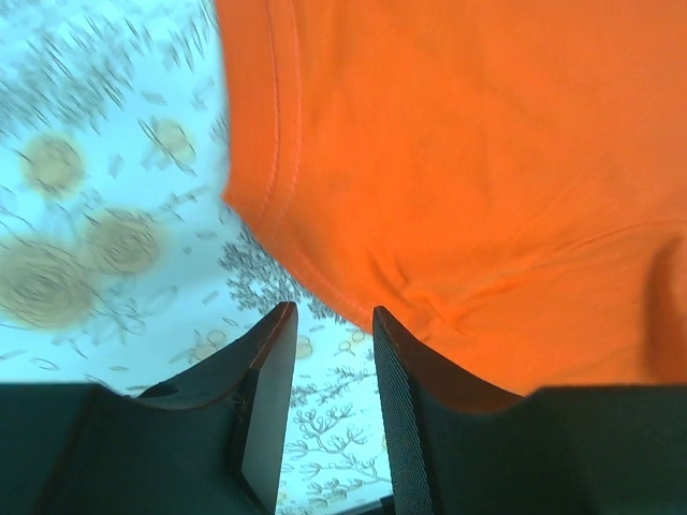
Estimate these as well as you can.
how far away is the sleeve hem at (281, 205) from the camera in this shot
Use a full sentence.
From the viewpoint of this photo, the sleeve hem at (281, 205) is 17.6 centimeters away.
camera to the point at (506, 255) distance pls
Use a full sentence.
Seen from the camera, the point at (506, 255) lies at a depth of 20.9 centimeters.
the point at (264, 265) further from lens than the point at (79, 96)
yes
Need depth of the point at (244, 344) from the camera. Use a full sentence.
The distance from the camera to the point at (244, 344) is 10.2 centimeters.
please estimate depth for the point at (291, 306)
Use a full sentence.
The point at (291, 306) sits 14.1 centimeters from the camera.
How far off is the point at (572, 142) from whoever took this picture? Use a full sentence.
Measured from the camera, the point at (572, 142) is 18.7 centimeters away.
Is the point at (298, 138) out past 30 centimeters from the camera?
no
